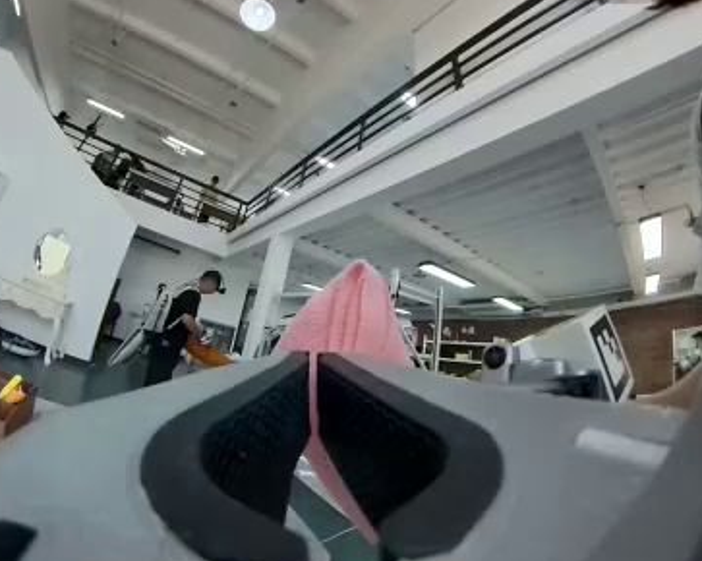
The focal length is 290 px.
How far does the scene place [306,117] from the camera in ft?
13.790

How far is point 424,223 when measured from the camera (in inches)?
133.87

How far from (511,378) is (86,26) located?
7.632 metres

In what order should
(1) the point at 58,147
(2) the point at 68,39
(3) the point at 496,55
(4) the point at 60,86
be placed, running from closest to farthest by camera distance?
(3) the point at 496,55 < (1) the point at 58,147 < (2) the point at 68,39 < (4) the point at 60,86

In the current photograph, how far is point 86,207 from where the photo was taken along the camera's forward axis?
2788 millimetres

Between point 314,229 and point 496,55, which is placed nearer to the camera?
point 496,55

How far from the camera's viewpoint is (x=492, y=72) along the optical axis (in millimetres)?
1539

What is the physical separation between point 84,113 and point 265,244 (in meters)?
5.614

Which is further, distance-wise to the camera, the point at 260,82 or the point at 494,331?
the point at 494,331

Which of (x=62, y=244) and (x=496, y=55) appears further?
(x=62, y=244)

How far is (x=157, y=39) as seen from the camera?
133.74 inches

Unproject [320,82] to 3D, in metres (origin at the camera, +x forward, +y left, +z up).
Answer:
(3.892, 0.432, 3.105)

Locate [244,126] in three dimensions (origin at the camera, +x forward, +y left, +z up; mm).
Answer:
(5695, 2395, 3440)

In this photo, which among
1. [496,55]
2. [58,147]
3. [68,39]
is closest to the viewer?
[496,55]

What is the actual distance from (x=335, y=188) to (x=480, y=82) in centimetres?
177.8

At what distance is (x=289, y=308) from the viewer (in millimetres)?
3836

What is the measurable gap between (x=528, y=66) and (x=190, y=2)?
5.192 metres

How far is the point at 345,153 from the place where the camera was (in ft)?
11.355

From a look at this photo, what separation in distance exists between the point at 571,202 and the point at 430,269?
187.0 cm

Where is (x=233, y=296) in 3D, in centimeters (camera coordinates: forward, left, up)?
(602.2, 250.1, -41.7)

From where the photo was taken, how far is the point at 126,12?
289.3 centimetres

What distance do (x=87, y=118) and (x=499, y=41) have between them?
7.856m

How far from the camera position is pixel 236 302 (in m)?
6.084
